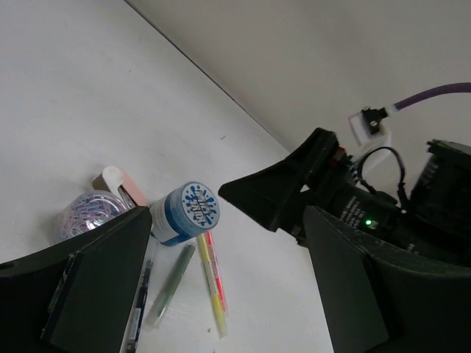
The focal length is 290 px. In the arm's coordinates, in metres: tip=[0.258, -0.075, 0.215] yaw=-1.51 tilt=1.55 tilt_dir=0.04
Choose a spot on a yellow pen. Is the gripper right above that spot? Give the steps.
Yellow pen: at (219, 316)
Going straight down, the gripper lands at: (69, 294)
Offset right in the image ~ 0.190 m
Offset up in the image ~ 0.010 m (measured parallel to the ground, though from here the point appears below the landing spot)
Image right, in the arm's axes = (cos(yaw), sin(yaw)) = (cos(-1.51), sin(-1.51)) = (0.061, -0.998)
Image up, in the arm's axes = (-sin(yaw), cos(yaw)) = (0.998, 0.061)
Move = offset right * image right + offset up * image up = 0.190 * (0.061, -0.998) + 0.010 * (0.998, 0.061) = (0.022, -0.189) m
New position = tip + move = (0.258, -0.075) + (0.022, -0.189) = (0.280, -0.264) m
Distance to move = sqrt(0.022**2 + (-0.189)**2) = 0.190 m
Lined up (within 0.02 m)? 0.190 >= 0.02, so no
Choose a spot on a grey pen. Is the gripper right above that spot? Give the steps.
Grey pen: at (159, 308)
Going straight down, the gripper lands at: (69, 294)
Offset right in the image ~ 0.097 m
Offset up in the image ~ 0.004 m
Image right, in the arm's axes = (cos(yaw), sin(yaw)) = (cos(-1.51), sin(-1.51)) = (0.061, -0.998)
Image up, in the arm's axes = (-sin(yaw), cos(yaw)) = (0.998, 0.061)
Move = offset right * image right + offset up * image up = 0.097 * (0.061, -0.998) + 0.004 * (0.998, 0.061) = (0.010, -0.097) m
New position = tip + move = (0.258, -0.075) + (0.010, -0.097) = (0.268, -0.172) m
Distance to move = sqrt(0.010**2 + (-0.097)**2) = 0.098 m
Lined up (within 0.02 m)? 0.098 >= 0.02, so no
